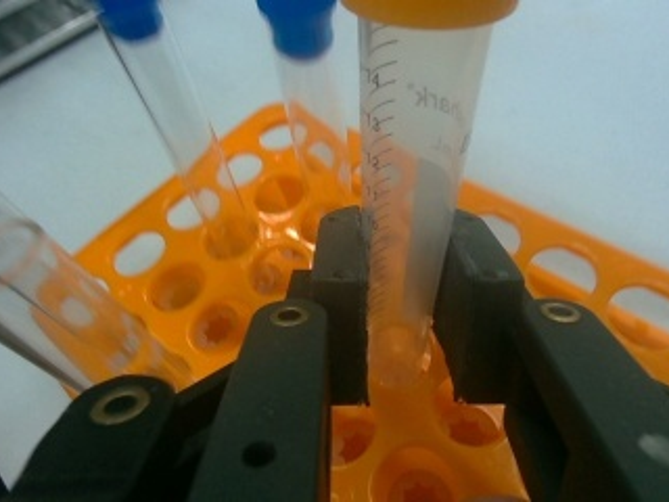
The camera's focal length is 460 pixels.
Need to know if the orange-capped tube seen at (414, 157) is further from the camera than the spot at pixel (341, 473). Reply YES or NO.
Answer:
NO
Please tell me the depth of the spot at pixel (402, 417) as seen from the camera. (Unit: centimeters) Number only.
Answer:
10.9
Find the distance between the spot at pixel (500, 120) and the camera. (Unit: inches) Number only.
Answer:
9.0
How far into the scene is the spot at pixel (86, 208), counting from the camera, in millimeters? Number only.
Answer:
245
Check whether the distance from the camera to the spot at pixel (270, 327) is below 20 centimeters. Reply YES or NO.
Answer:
YES
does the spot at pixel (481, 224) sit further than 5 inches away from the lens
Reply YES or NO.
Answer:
NO
